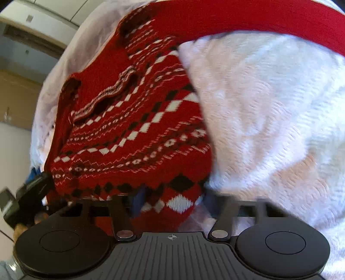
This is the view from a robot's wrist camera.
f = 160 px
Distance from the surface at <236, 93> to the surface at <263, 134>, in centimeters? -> 6.1 centimeters
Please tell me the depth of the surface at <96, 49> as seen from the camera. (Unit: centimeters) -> 42.9 centimeters
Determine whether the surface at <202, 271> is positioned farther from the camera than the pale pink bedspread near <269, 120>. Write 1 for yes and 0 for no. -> 0
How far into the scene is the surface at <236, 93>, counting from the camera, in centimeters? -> 17.5 centimeters
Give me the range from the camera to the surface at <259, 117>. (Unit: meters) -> 0.155 meters
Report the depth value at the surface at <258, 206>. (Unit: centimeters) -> 7.7 centimeters
